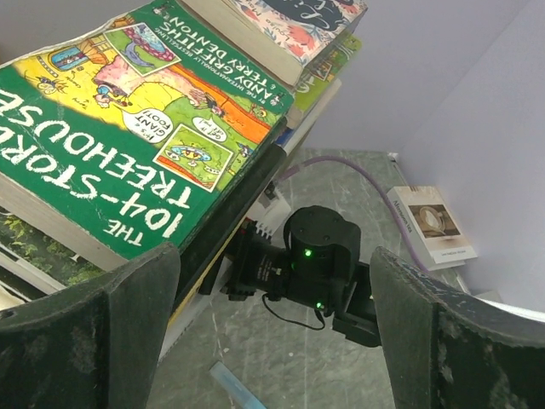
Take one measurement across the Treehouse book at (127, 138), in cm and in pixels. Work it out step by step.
Physical size ≈ 13.1 cm
Edge pixels: (24, 56), (214, 207)
Size in the image = √((214 - 24)² + (207 - 56)²) = 243 px
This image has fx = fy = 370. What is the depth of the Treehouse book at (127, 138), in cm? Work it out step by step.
Distance = focal length × physical size / size in the image = 370 × 13.1 / 243 = 19.9 cm
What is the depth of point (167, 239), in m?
0.191
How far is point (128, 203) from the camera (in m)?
0.190
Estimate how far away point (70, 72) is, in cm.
21.2
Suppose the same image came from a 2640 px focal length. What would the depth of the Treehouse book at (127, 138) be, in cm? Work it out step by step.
Distance = focal length × physical size / size in the image = 2640 × 13.1 / 243 = 142.3 cm
